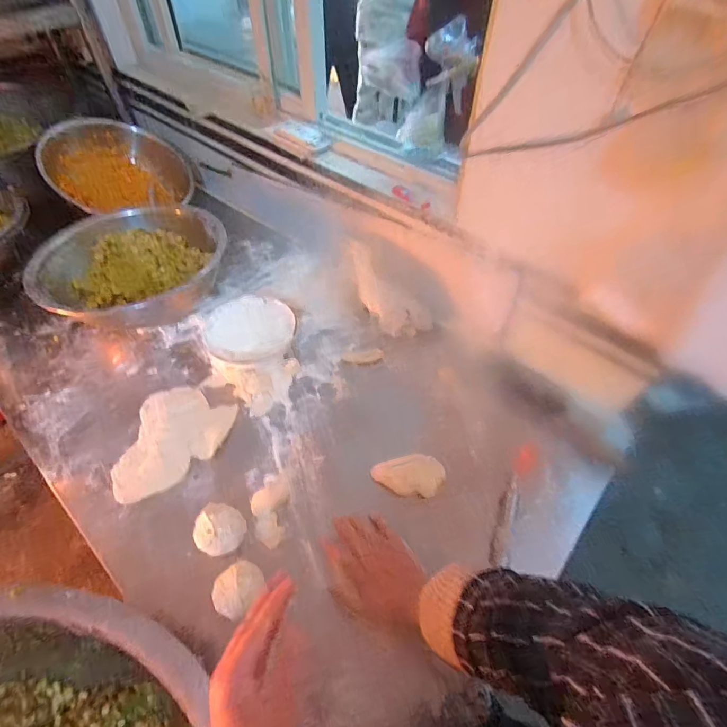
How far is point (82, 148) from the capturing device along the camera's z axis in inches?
42.51

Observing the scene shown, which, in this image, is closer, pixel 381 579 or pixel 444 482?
pixel 381 579

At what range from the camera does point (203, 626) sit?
1.703 feet

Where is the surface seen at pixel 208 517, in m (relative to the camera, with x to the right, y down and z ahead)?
(-0.206, 0.205, 0.540)

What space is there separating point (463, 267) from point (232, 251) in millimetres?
599

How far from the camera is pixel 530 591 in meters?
0.383

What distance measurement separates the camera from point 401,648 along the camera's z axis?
50.4cm

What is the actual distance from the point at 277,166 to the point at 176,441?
693 mm

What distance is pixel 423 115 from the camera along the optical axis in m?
1.357

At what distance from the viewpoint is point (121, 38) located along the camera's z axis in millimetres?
1173

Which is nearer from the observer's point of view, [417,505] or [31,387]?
[417,505]

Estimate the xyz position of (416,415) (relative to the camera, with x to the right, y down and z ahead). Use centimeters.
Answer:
(9.4, 9.3, 72.2)

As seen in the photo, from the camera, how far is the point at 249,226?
3.712 ft

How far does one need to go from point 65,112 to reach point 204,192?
0.532 m

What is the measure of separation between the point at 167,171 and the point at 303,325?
67.3 cm

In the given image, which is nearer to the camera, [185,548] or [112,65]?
[185,548]

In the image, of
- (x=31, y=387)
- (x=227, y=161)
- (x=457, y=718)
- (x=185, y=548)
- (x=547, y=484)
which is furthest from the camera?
(x=227, y=161)

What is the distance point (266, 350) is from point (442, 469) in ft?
1.302

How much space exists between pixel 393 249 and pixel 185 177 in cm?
69.9

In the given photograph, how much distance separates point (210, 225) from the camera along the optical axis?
925mm

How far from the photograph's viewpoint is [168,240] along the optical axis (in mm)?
954

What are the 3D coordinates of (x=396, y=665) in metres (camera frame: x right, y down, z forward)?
(0.040, 0.369, 0.496)

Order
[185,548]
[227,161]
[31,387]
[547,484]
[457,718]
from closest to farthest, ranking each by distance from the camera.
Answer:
[457,718], [185,548], [547,484], [31,387], [227,161]
